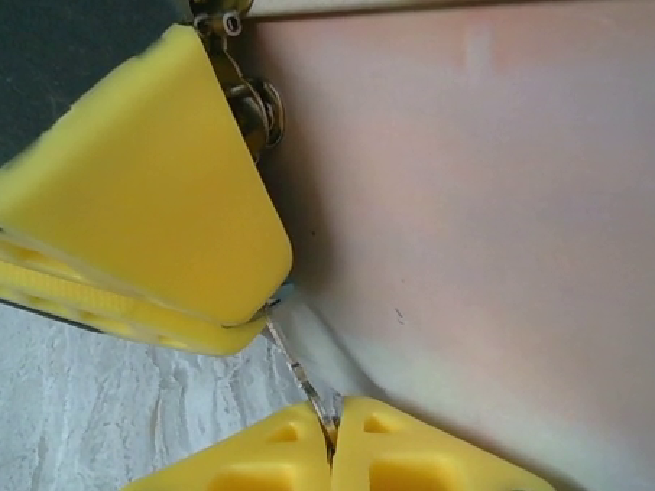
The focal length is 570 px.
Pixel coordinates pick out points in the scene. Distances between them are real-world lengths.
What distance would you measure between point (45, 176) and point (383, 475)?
0.180 ft

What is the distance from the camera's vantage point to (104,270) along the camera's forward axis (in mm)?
69

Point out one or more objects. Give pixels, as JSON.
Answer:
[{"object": "padlock", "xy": [304, 377]}]

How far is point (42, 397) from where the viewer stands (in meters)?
0.27

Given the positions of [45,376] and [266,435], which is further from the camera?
[45,376]

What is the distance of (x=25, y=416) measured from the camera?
0.886 ft

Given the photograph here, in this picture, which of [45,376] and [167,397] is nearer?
[167,397]

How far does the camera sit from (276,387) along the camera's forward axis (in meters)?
0.24

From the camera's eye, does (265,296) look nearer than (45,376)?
Yes

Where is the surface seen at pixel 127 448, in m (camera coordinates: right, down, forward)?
(-0.084, 0.085, 0.241)

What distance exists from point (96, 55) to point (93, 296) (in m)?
0.04

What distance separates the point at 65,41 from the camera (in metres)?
0.07

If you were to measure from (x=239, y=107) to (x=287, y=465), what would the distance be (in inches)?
2.13

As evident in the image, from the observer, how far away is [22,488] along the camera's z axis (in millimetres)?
244

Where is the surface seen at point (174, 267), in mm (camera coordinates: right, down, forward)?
(-20, 3, 74)

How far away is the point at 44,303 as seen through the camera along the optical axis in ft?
0.36

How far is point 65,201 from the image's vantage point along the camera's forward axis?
64 mm

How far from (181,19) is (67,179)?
26mm
